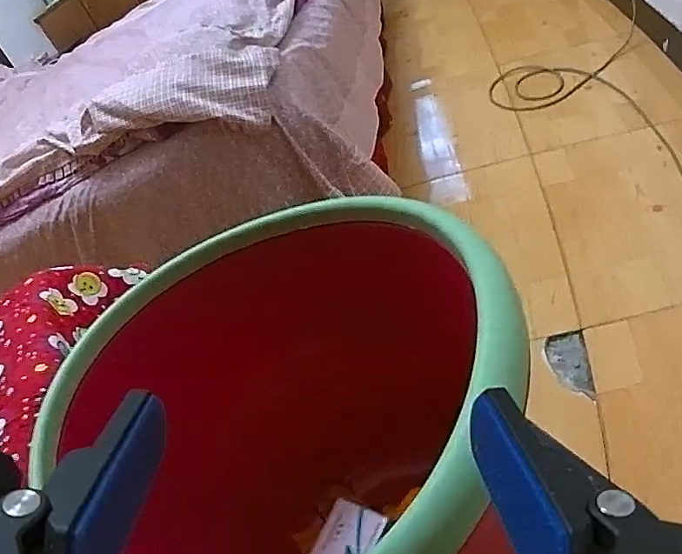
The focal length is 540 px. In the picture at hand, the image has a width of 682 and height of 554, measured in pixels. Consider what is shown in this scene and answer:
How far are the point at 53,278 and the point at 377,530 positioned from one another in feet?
1.169

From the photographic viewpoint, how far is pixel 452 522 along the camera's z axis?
13.9 centimetres

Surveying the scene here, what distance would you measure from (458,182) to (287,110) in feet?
1.763

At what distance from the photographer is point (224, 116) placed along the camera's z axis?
0.754 m

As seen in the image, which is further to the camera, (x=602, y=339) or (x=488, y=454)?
(x=602, y=339)

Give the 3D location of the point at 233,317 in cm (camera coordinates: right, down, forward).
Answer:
(-6.7, 2.5, 32.8)

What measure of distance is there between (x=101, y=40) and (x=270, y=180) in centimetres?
163.1

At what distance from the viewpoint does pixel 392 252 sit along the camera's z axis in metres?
0.279

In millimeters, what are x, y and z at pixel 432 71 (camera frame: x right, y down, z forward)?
(302, -660, 1622)

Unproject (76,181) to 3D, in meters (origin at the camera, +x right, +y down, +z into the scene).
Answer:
(-0.493, -0.177, 0.903)

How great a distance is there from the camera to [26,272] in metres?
1.011

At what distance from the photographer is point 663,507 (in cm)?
56.1

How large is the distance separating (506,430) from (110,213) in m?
0.908

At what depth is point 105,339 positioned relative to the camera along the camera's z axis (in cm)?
29.2

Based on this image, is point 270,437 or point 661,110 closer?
point 270,437

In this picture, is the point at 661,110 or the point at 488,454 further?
the point at 661,110

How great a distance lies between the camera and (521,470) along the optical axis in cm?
8.7

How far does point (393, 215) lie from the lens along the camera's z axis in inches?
10.42

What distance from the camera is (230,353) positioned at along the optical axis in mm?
334

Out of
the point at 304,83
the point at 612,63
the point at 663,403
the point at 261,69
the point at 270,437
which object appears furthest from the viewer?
the point at 612,63

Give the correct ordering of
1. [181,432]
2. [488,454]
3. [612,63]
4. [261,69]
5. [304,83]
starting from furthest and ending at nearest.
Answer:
[612,63] > [304,83] > [261,69] > [181,432] > [488,454]

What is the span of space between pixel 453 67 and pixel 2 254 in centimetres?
139.3

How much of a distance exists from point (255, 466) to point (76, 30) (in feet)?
11.911
